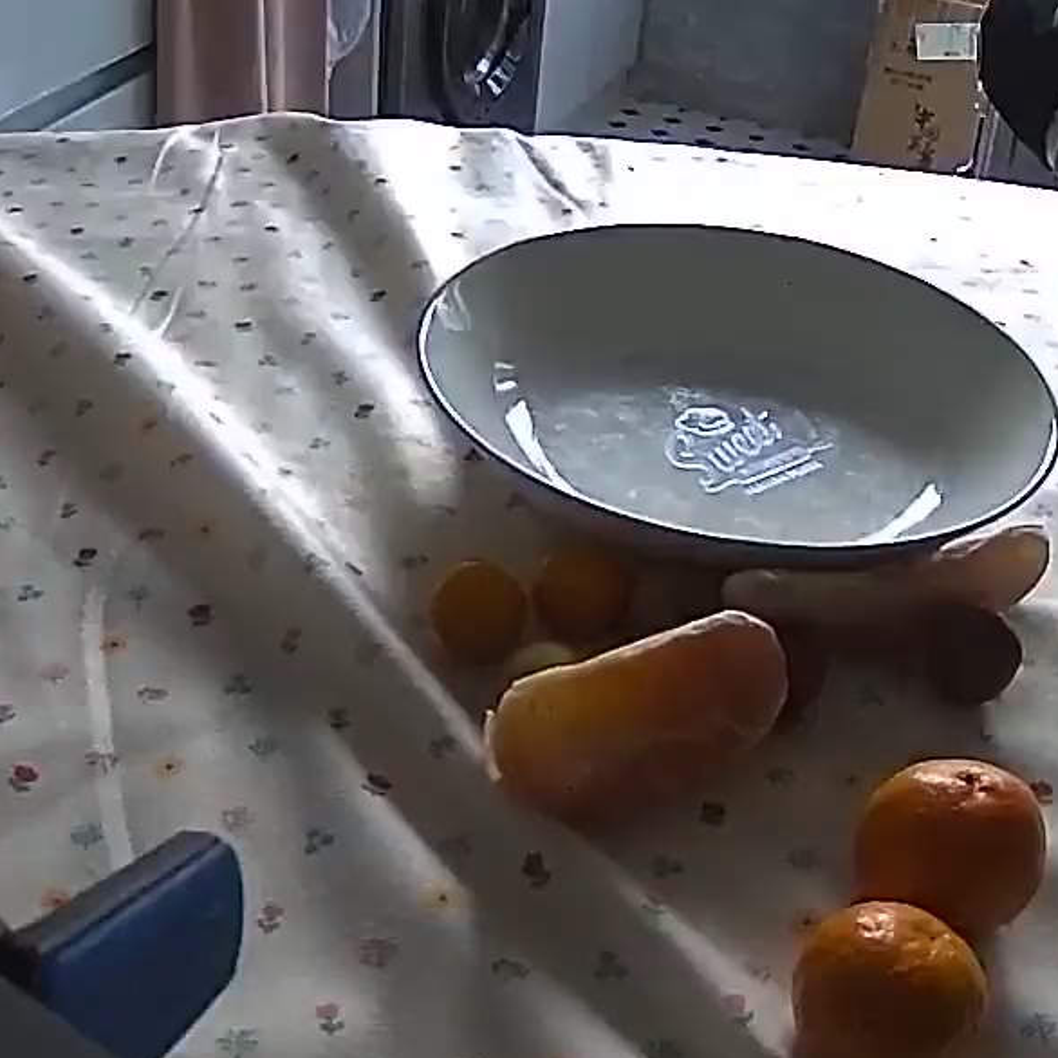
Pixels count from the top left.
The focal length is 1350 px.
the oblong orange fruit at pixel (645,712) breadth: 3.8 centimeters
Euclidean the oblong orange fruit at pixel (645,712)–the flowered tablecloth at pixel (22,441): 23.8 centimeters
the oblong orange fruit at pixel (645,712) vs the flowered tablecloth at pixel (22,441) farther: the flowered tablecloth
